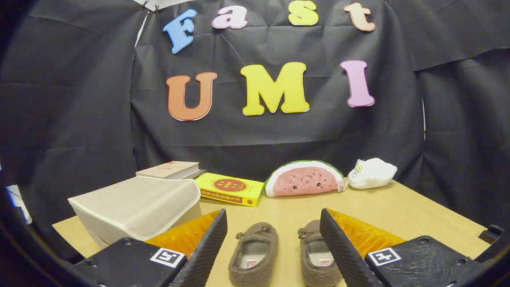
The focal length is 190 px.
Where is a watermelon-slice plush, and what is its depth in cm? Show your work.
Location: (304, 179)
Edge pixels: (266, 181), (341, 174)
Apparent size = √((341 - 266)² + (181 - 174)²) = 75 px
Actual size ≈ 28.1 cm
Depth = focal length × actual size / apparent size = 190 × 28.1 / 75 = 71.2 cm
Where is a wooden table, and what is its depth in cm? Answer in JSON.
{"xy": [416, 211], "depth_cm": 41.4}
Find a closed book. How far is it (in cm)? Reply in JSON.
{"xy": [170, 170], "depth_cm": 66.7}
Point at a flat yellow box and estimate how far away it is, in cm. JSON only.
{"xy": [229, 188], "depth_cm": 64.0}
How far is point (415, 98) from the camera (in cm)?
91.9
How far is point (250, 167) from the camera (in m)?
0.998
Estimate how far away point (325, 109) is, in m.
0.992
